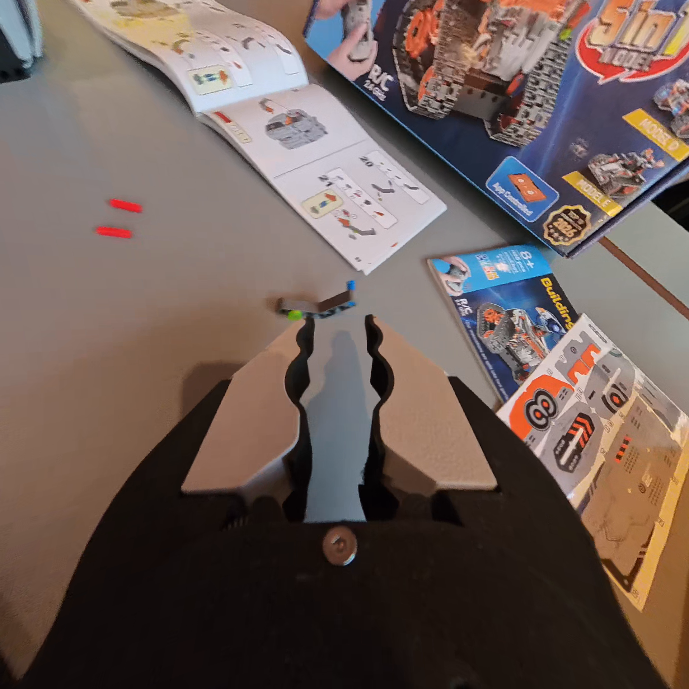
Taking depth into account, what's the distance between the open manual at column 298, row 149 and point column 550, row 420 (millimetres)? Answer in JSON. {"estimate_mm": 283}
Point column 442, row 17 and point column 555, row 500: which one is nearer to the camera? Answer in JSON. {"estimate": "point column 555, row 500"}
Which one is less deep in the scene, point column 550, row 420 or point column 273, row 93? Answer in JSON. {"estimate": "point column 550, row 420"}
For this photo, is the open manual at column 298, row 149 or point column 259, row 493 closer to the camera? Answer in JSON. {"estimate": "point column 259, row 493"}
Not the pixel distance, the real one: how far is point column 259, row 493 from point column 442, row 17 (millimetres)? Answer in JSON. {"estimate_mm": 338}
How far away from the viewer does point column 537, row 477 sit (millimetres)? Answer in JSON. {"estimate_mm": 65}
Along the viewing direction, how far away is point column 581, row 160 (millimetres)? Answer in JSON. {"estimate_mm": 217}
Could you work out the distance between point column 581, row 160 and point column 555, row 500 (millimetres)? Answer in JSON. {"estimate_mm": 268}
